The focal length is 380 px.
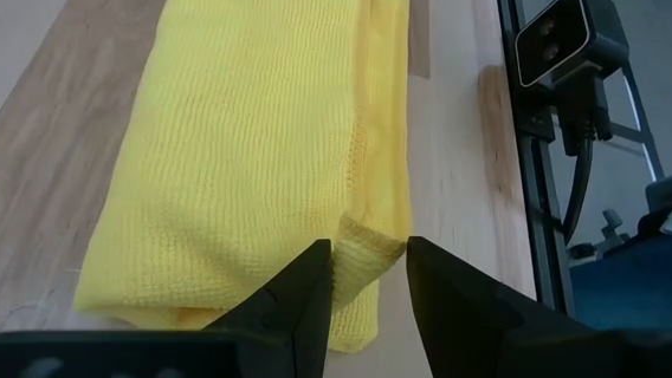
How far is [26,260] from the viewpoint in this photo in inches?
4.75

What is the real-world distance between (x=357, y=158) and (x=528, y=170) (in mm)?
124

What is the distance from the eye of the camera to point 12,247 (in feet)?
0.397

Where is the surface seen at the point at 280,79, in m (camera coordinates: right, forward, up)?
(-0.021, 0.144, 0.041)

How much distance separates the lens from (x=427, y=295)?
0.289ft

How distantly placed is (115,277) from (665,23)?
269.7 centimetres

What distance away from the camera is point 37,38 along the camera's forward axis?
5.97 inches

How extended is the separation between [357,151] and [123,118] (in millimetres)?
94

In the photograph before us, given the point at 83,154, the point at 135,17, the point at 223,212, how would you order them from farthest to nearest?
the point at 135,17, the point at 83,154, the point at 223,212

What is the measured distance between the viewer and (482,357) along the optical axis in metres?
0.064

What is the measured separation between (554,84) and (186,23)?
0.616 feet

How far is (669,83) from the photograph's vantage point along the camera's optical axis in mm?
1723

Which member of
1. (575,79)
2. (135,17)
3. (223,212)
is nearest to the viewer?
(223,212)

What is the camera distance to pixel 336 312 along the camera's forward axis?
12.0 centimetres

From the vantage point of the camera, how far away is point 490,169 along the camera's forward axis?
0.201 m

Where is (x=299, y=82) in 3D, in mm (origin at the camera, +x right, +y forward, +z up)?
(-14, 145, 41)

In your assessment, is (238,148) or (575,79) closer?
(238,148)

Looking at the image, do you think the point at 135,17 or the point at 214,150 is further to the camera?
the point at 135,17

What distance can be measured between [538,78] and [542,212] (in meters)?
0.073

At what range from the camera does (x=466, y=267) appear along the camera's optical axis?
8.3 cm

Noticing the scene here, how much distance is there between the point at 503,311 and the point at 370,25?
0.467 ft

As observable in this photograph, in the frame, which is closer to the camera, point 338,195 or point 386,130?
point 338,195

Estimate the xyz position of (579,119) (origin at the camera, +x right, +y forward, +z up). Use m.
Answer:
(0.124, 0.196, 0.035)
